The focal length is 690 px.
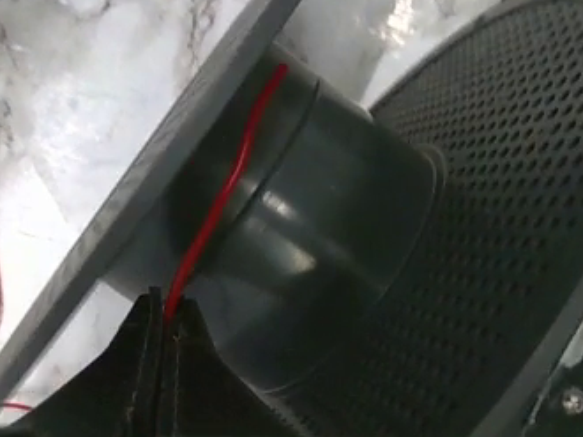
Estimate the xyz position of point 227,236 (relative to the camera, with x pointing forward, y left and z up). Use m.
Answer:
(0.162, 0.015, -0.004)

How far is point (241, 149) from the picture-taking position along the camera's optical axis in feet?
0.519

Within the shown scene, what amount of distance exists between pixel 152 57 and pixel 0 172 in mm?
80

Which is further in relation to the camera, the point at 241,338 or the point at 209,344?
the point at 241,338

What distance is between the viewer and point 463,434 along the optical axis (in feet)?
0.369

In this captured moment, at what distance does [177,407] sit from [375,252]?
8.8 centimetres

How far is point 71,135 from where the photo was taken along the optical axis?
28.1cm

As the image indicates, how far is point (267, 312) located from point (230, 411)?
83 millimetres

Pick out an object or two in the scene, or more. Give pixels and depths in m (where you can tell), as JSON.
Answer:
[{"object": "red wire", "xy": [221, 195]}, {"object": "black spool", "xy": [336, 248], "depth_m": 0.165}]

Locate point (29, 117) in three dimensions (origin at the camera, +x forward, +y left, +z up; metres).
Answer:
(0.277, 0.109, 0.042)

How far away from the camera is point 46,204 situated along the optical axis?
0.932 ft

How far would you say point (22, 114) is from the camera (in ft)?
0.905

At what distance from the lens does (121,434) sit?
0.250 ft

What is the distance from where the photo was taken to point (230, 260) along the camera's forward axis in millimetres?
164

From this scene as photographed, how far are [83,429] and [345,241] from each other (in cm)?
9.6

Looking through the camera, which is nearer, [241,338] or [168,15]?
[241,338]

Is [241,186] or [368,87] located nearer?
[241,186]

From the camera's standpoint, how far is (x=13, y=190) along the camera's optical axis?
0.281 metres
